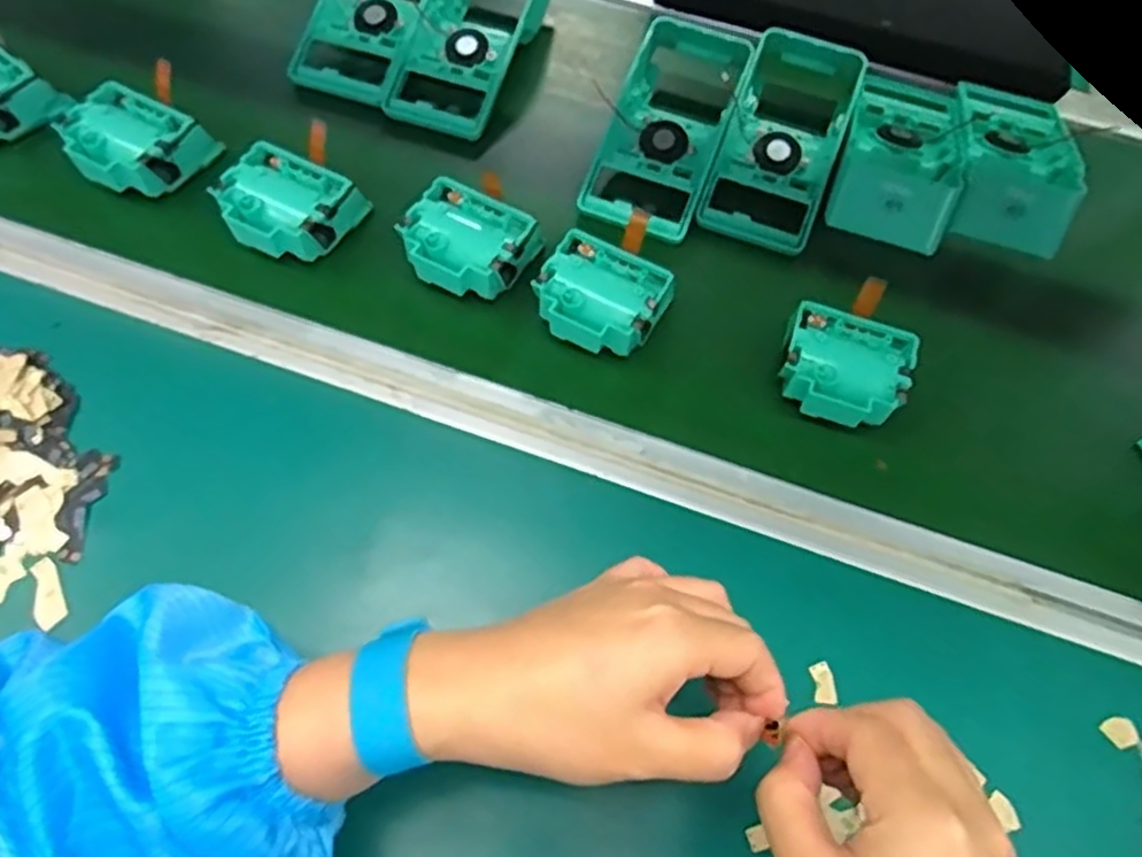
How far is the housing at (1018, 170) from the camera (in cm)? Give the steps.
Endpoints: (1018, 95), (1018, 252)
True span ≈ 11.3 cm
Span in pixels = 252 − 95 = 157 px
Focal length ≈ 810 px
Distance = focal length × true span ÷ span in pixels = 810 × 11.3 ÷ 157 = 58.3 cm
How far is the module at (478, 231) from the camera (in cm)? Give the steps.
Endpoints: (404, 212), (526, 267)
True span ≈ 8.7 cm
Span in pixels = √((526 − 404)² + (267 − 212)²) = 134 px
Distance = focal length × true span ÷ span in pixels = 810 × 8.7 ÷ 134 = 52.6 cm
